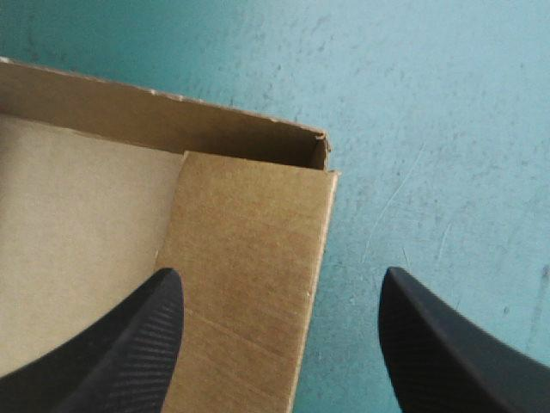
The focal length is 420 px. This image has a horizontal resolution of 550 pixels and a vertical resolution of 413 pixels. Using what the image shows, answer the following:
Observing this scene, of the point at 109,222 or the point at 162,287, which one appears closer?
the point at 162,287

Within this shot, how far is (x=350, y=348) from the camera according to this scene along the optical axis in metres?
0.284

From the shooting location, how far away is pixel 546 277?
0.290 metres

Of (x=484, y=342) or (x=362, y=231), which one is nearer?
(x=484, y=342)

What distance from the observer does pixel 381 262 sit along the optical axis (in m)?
0.289

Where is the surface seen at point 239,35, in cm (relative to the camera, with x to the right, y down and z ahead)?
(-2.4, -10.5, 29.8)

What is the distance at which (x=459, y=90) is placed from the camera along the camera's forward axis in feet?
0.982

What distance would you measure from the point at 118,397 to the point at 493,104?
0.302 m

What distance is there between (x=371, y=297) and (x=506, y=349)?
213 millimetres

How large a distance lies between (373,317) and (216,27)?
0.740ft

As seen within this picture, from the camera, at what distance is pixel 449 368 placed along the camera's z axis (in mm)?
78

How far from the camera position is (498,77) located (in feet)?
0.985

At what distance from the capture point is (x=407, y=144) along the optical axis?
0.296 metres

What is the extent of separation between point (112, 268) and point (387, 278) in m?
0.221

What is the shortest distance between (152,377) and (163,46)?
0.818 ft

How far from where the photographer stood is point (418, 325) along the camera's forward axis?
9.3 centimetres

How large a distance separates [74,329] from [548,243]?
0.322 m

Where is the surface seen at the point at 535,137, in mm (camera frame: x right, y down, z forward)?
(181, -34, 297)

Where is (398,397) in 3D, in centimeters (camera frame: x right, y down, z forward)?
(3.1, 5.3, 10.7)

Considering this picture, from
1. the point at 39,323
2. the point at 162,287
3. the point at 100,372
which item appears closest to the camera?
the point at 100,372

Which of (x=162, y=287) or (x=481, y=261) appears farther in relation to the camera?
(x=481, y=261)

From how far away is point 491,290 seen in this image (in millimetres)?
289

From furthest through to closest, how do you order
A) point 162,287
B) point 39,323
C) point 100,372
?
point 39,323, point 162,287, point 100,372
